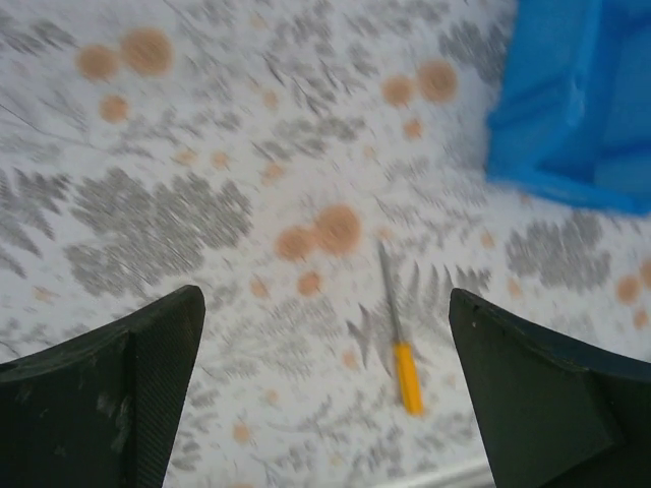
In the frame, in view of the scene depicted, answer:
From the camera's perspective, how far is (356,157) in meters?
0.367

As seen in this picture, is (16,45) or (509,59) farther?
(509,59)

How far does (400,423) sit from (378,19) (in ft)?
1.258

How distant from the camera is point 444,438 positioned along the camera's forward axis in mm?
395

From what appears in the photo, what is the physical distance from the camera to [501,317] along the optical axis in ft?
0.354

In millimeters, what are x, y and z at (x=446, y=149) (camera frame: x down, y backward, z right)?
(-92, -384, 121)

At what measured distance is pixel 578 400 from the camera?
2.81 inches

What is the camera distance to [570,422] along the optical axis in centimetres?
7.4

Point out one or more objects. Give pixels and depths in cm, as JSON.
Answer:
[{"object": "bin", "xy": [581, 103], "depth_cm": 28.2}, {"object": "screwdriver", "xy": [400, 342], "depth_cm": 37.7}]

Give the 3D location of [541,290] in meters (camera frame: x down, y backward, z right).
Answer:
(0.047, -0.410, 0.229)

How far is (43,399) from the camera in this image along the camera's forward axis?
0.066 meters

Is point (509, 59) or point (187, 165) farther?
point (509, 59)

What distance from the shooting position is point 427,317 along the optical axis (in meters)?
0.387

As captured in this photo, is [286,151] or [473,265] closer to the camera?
[286,151]

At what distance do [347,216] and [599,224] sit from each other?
0.914 feet

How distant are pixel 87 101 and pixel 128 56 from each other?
5.0 centimetres

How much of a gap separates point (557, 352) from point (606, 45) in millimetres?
471

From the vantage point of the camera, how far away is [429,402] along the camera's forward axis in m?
0.391
